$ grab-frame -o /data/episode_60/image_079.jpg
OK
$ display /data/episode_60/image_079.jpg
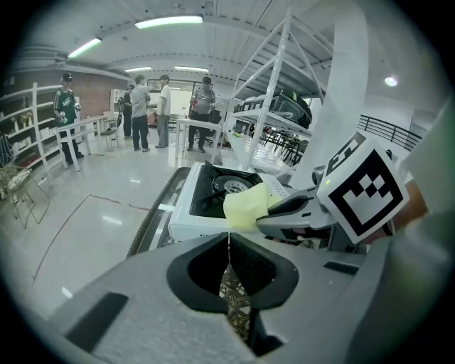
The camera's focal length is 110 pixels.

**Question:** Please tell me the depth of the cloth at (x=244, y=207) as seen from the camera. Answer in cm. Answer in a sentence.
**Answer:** The camera is 17.9 cm from the cloth at (x=244, y=207).

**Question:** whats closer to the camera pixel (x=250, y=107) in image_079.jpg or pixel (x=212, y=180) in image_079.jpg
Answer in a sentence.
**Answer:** The nearer one is pixel (x=212, y=180) in image_079.jpg.

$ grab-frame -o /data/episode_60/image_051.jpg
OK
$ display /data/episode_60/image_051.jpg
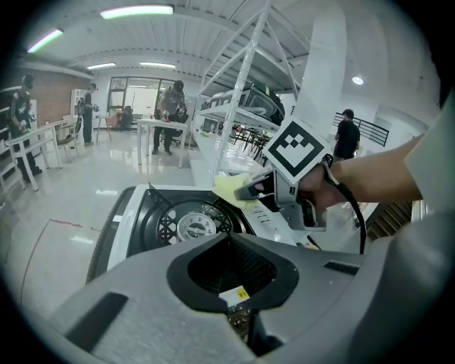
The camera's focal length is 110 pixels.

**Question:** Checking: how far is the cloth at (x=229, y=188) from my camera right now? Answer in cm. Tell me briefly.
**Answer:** Around 24.3 cm.

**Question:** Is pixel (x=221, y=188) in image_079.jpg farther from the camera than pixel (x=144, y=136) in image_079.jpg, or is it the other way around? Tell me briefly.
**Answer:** pixel (x=144, y=136) in image_079.jpg

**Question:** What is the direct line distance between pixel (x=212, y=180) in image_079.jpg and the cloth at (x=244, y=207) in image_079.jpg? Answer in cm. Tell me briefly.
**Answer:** Roughly 14.0 cm.

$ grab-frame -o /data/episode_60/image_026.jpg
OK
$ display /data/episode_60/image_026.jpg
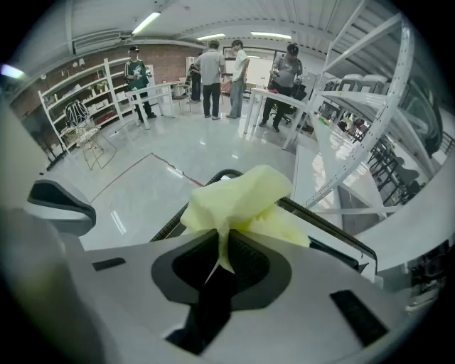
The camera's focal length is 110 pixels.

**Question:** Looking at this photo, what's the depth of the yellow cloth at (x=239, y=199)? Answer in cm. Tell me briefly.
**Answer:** Roughly 10.4 cm from the viewpoint.

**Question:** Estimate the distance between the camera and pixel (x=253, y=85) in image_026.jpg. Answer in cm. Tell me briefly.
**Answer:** About 364.0 cm.

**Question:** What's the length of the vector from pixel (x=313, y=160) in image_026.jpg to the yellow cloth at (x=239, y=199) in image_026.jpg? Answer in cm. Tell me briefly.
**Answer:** Close to 169.6 cm.

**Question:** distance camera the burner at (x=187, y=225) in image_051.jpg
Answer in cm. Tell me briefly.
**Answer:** About 17.9 cm from the camera.

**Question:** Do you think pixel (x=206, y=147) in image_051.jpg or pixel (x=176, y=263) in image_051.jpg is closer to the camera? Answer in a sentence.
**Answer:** Pixel (x=176, y=263) in image_051.jpg is closest.

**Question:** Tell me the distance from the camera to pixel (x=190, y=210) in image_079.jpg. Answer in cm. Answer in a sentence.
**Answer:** That's 19.1 cm.

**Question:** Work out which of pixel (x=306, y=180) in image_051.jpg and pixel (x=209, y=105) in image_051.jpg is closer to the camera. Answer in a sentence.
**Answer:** Pixel (x=306, y=180) in image_051.jpg is nearer the lens.

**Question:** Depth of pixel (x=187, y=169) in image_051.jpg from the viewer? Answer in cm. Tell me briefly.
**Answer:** 190.5 cm from the camera.

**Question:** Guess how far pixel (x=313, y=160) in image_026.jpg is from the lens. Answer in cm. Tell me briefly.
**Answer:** About 124.6 cm.

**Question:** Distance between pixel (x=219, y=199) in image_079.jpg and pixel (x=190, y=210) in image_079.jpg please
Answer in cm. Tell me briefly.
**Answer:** About 6.6 cm, straight-line.

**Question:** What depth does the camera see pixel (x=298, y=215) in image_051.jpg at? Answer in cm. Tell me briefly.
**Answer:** 14.0 cm.

